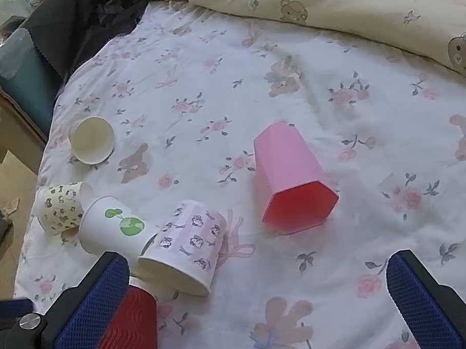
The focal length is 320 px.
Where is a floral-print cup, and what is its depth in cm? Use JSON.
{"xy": [181, 259], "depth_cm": 24.1}
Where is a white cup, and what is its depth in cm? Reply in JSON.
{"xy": [92, 134], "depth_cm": 42.5}
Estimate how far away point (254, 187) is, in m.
0.333
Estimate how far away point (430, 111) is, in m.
0.301
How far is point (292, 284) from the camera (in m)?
0.256
